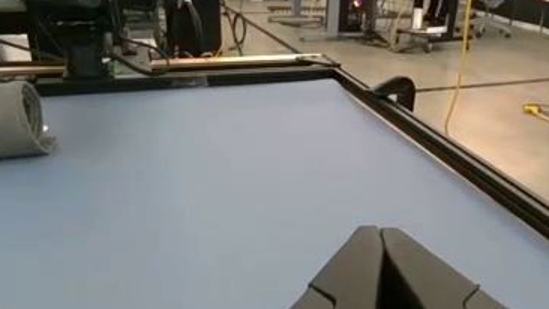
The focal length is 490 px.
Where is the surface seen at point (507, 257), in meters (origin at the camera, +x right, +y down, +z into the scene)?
(0.181, 0.080, 0.357)

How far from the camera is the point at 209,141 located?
1.844 ft

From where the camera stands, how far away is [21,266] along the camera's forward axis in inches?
14.04

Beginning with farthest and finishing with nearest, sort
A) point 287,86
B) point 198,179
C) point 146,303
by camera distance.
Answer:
point 287,86, point 198,179, point 146,303

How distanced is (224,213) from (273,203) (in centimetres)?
4.6

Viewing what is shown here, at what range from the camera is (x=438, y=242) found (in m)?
0.38

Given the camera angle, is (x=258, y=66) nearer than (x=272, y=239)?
No

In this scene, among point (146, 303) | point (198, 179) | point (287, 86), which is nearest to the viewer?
point (146, 303)

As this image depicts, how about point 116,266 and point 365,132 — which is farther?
point 365,132

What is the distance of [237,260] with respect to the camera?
36.0 cm

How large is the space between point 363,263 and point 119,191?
407 mm

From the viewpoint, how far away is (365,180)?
0.48 m

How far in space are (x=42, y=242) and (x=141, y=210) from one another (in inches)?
3.01

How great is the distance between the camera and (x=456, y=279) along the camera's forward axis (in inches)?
2.90

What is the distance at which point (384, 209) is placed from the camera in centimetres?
42.5

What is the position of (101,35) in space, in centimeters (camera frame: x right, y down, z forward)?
(-23.2, -16.1, 69.0)

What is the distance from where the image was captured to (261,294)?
1.064 ft

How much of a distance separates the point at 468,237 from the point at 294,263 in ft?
0.49

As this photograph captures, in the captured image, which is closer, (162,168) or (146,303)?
(146,303)

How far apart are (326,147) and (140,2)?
26.9cm

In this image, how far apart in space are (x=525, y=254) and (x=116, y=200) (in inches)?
13.64

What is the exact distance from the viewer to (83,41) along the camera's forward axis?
2.250 feet

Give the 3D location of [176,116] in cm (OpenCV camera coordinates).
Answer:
(-12.3, -4.9, 64.0)
